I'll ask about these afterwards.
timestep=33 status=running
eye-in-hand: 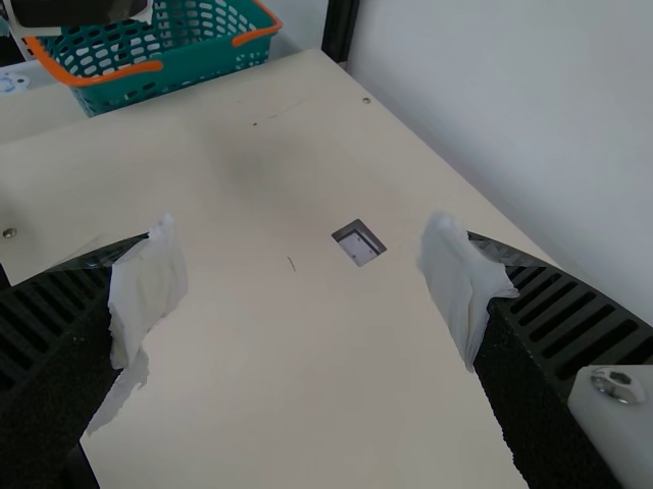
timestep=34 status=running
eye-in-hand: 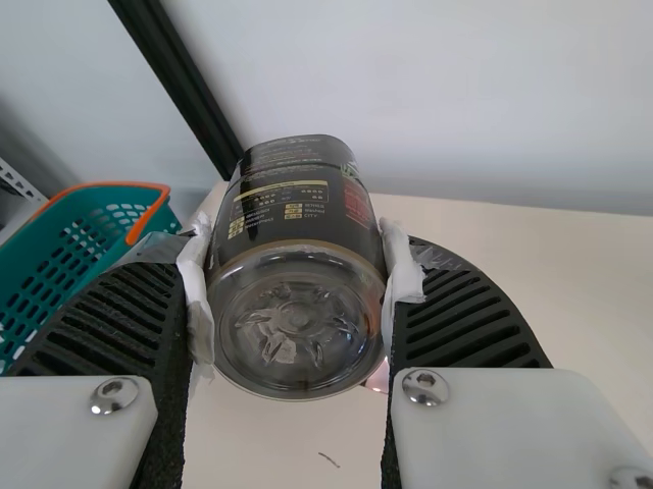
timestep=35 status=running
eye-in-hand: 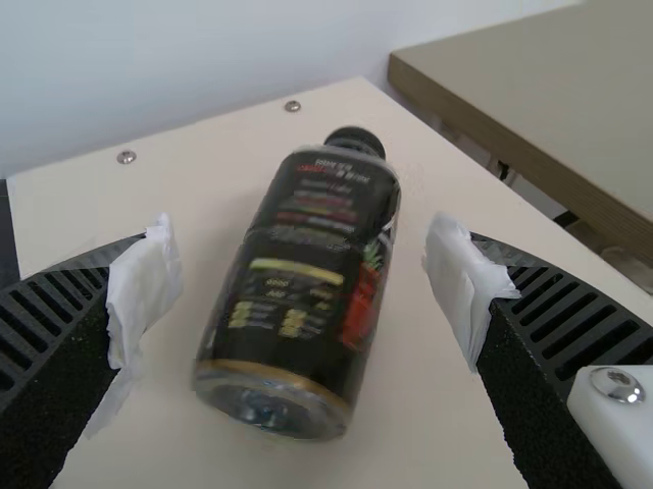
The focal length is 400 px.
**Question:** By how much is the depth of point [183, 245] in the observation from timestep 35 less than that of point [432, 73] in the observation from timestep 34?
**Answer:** 19.5 centimetres

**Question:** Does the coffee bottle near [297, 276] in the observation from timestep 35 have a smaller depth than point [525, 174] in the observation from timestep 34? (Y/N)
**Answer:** Y

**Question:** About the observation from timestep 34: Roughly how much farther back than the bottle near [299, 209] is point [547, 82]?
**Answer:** 27.6 centimetres

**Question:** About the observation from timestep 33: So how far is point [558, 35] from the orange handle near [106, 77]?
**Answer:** 60.7 centimetres

